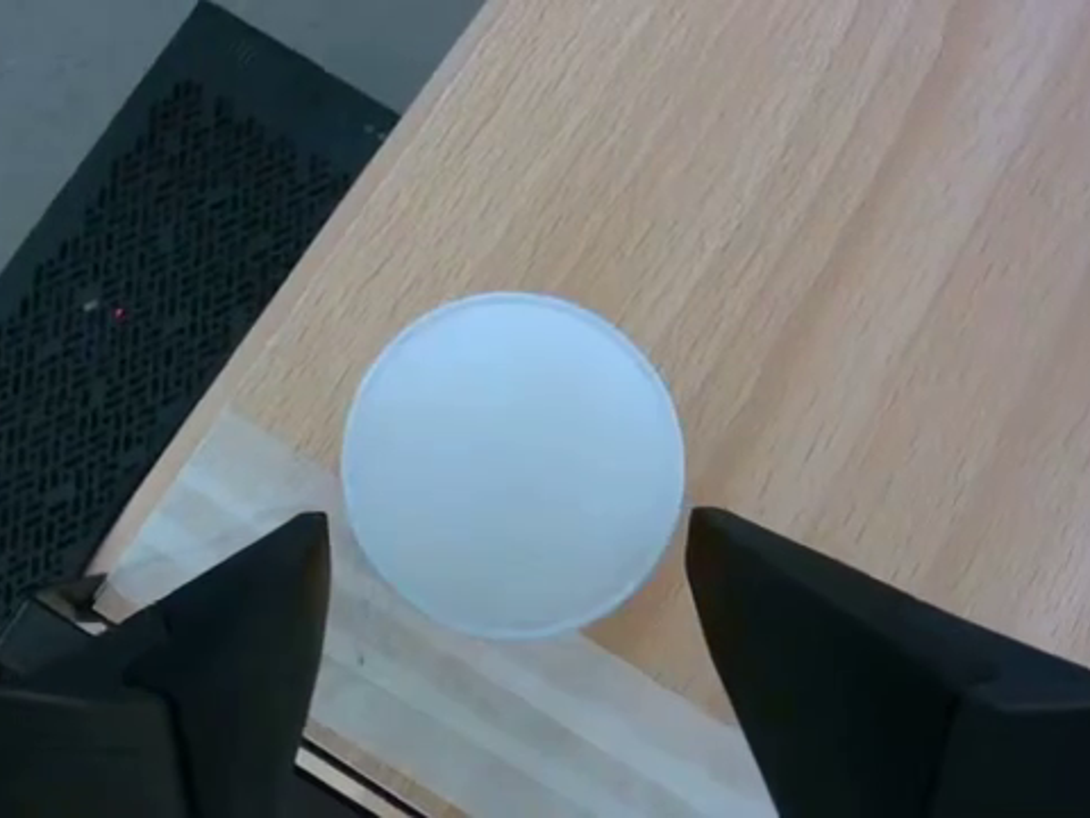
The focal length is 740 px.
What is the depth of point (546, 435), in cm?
9.4
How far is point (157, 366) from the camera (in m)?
0.57
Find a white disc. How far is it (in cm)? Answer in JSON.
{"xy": [512, 435], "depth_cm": 9.4}
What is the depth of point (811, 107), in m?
0.17
